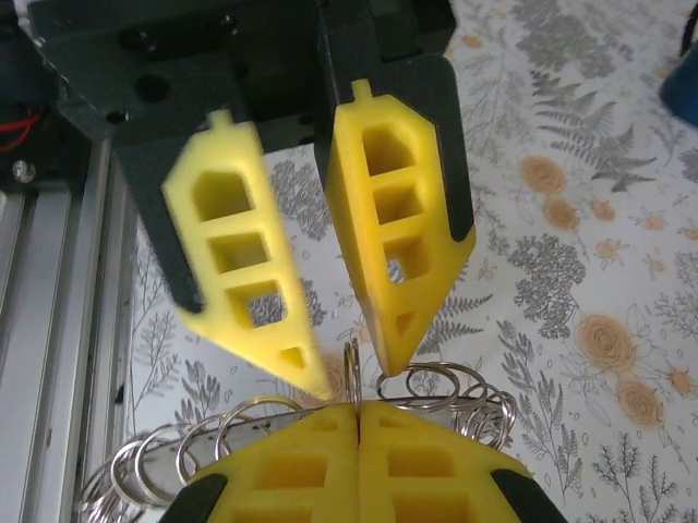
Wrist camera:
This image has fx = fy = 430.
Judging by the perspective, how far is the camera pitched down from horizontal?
61 deg
